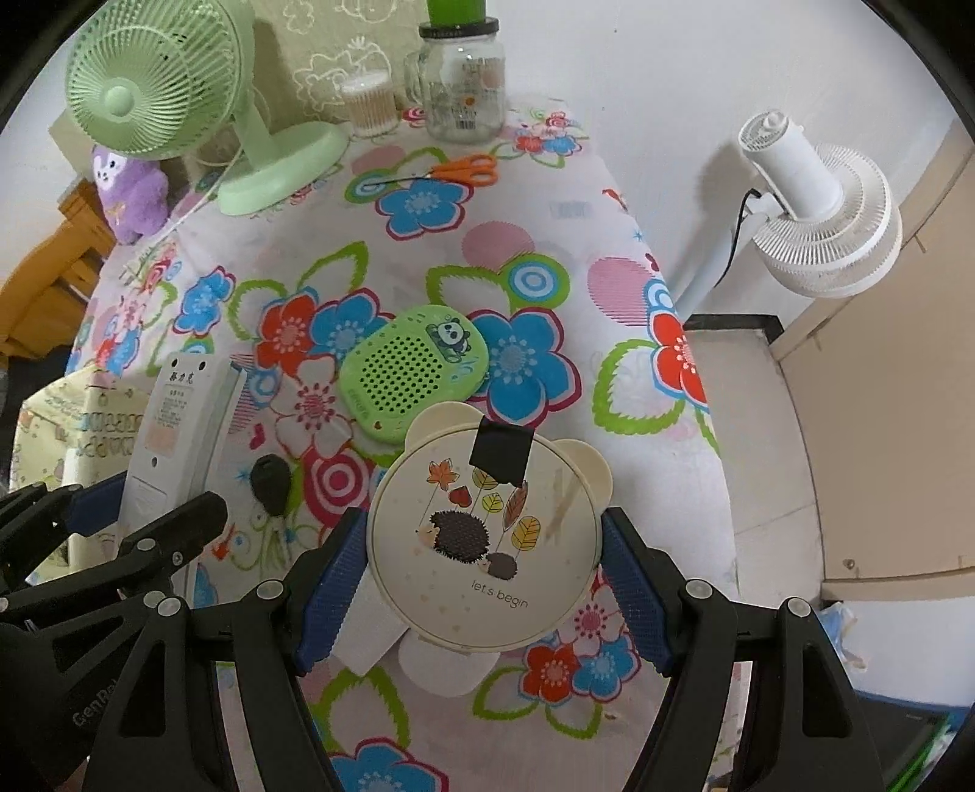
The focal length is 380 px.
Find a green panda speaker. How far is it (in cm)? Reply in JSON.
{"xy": [414, 375], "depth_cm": 22.3}
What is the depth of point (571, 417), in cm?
21.7
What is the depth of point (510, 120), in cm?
33.3
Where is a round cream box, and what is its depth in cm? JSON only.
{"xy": [484, 542], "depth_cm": 10.9}
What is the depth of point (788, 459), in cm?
91.8
